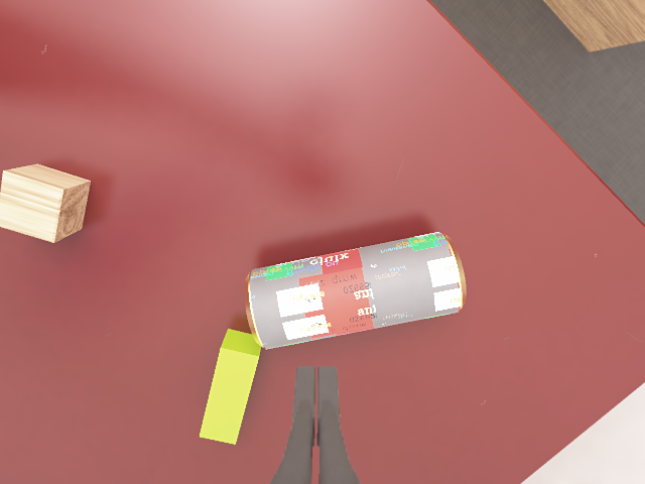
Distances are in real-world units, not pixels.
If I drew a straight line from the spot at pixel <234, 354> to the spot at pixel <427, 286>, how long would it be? 13.9 centimetres
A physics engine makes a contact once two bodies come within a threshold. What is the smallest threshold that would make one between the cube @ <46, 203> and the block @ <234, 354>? 12.2 centimetres
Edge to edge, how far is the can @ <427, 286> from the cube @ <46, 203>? 11.7 centimetres
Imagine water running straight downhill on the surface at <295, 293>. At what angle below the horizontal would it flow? 34 deg
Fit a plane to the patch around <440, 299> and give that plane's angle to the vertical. 77 deg
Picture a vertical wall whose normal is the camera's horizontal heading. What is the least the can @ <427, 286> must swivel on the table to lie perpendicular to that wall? 82 deg
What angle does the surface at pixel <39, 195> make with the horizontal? 0 deg
